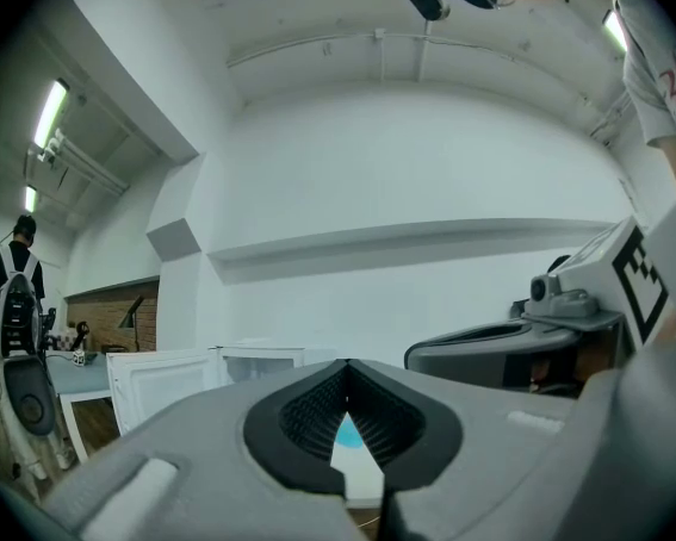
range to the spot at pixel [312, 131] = 42.3in
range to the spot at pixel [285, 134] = 43.9in
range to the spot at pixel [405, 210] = 31.7in
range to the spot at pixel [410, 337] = 31.7in
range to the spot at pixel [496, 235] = 33.8in
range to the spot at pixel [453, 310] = 31.6in
